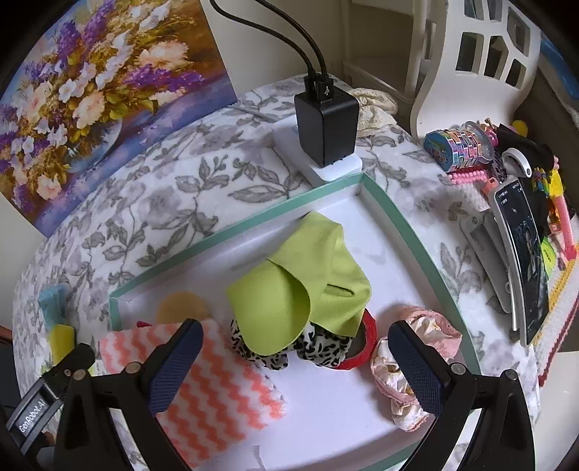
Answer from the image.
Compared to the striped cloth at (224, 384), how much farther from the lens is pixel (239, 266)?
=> 64mm
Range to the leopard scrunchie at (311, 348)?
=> 119mm
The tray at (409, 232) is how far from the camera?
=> 163mm
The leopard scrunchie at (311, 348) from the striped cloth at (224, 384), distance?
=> 71mm
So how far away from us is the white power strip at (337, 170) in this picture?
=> 193mm
